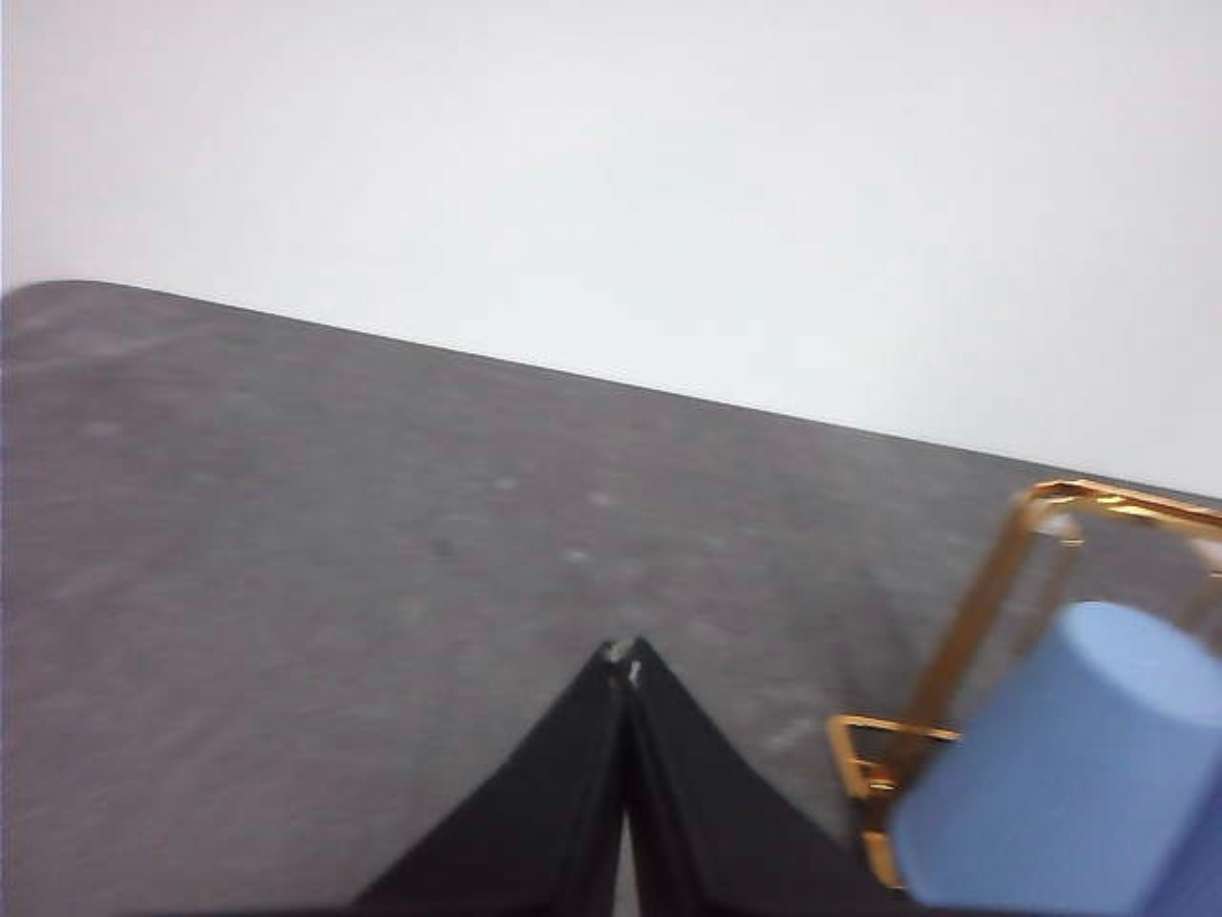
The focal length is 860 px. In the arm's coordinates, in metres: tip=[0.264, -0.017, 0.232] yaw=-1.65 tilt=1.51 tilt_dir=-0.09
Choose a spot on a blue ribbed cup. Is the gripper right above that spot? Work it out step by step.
Blue ribbed cup: at (1062, 803)
Going straight down, the gripper lands: below the picture
Gap right in the picture ~ 0.159 m
Gap up in the picture ~ 0.103 m
Picture right, in the arm's axes = (cos(yaw), sin(yaw)) = (cos(-1.65), sin(-1.65)) = (-0.079, -0.997)
Picture up, in the arm's axes = (-sin(yaw), cos(yaw)) = (0.997, -0.079)
Move = gap right * picture right + gap up * picture up = 0.159 * (-0.079, -0.997) + 0.103 * (0.997, -0.079) = (0.090, -0.167) m
New position = tip + move = (0.264, -0.017) + (0.090, -0.167) = (0.354, -0.184) m
Distance to move = sqrt(0.090**2 + (-0.167)**2) = 0.190 m
Lined up (within 0.02 m)? 0.190 >= 0.02, so no
